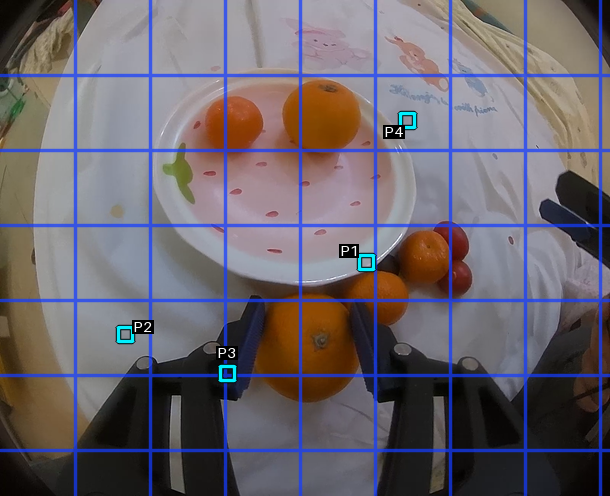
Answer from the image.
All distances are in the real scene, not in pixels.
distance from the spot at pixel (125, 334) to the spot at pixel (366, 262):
0.158 metres
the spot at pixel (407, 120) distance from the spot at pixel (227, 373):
0.273 metres
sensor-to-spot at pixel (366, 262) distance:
0.141 metres
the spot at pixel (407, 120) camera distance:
0.217 metres
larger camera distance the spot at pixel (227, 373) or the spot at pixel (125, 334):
the spot at pixel (125, 334)
